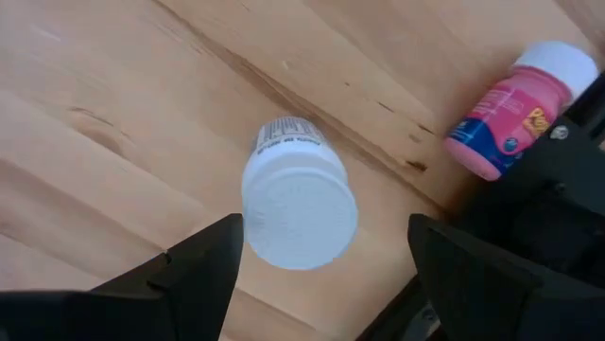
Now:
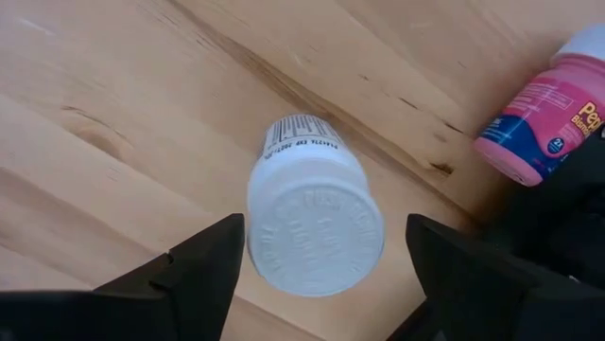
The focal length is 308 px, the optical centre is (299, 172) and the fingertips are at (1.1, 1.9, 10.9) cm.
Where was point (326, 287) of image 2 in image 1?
[309, 261]
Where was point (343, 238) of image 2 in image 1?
[323, 218]
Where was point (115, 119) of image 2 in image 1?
[119, 119]
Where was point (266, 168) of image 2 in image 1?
[258, 161]
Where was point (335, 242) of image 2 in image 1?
[316, 222]
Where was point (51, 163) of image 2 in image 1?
[58, 159]
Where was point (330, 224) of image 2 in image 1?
[312, 207]
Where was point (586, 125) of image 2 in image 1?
[535, 127]
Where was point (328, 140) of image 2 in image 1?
[312, 138]
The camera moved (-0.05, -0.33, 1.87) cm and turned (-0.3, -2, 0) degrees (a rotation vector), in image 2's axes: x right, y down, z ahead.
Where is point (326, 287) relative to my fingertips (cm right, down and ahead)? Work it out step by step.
Same point in image 1: (309, 261)
Lens distortion: small
Without the rotation = (309, 261) rotated by (0.3, 2, 0) degrees = (320, 259)
Disparity in y = 259 - 287 = -28 px
Pixels from centre = 259 - 172 = 87 px
Depth = (focal length * move down - pixels from centre * move ahead) / disparity = (308 * (-0.33) - 87 * 1.87) / (-28) = (-101.64 - 162.69) / (-28) = -264.33 / (-28) = 9.4 cm
Right of the camera = (x - centre x) * depth / focal length = (326 - 299) * 9.4 / 308 = 0.8 cm
Down from the camera = (y - centre y) * depth / focal length = (287 - 172) * 9.4 / 308 = 3.5 cm
Offset = (right, down, depth) - fingertips = (0.8, 3.5, 9.4) - (1.1, 1.9, 10.9) = (-0.3, 1.6, -1.5) cm
Between the fingers? maybe
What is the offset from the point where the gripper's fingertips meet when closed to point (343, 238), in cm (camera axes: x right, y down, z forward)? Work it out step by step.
Same point in image 1: (323, 218)
Lens distortion: small
Without the rotation = (323, 218) rotated by (0.3, 2, 0) degrees = (334, 217)
Disparity in y = 217 - 238 = -21 px
Pixels from centre = 217 - 172 = 45 px
Depth = (focal length * move down - pixels from centre * move ahead) / disparity = (308 * (-0.33) - 45 * 1.87) / (-21) = (-101.64 - 84.15) / (-21) = -185.79 / (-21) = 8.8 cm
Right of the camera = (x - centre x) * depth / focal length = (343 - 299) * 8.8 / 308 = 1.3 cm
Down from the camera = (y - centre y) * depth / focal length = (238 - 172) * 8.8 / 308 = 1.9 cm
Offset = (right, down, depth) - fingertips = (1.3, 1.9, 8.8) - (1.1, 1.9, 10.9) = (0.2, 0.0, -2.1) cm
Between the fingers? yes
